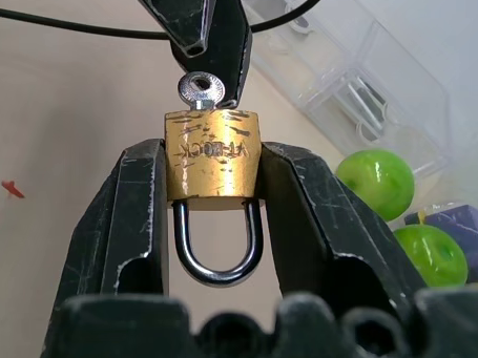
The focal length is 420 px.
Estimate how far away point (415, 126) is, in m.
0.445
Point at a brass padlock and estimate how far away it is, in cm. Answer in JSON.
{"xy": [213, 145], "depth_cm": 9.6}
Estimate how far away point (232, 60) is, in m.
0.142
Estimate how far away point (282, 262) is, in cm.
8.2
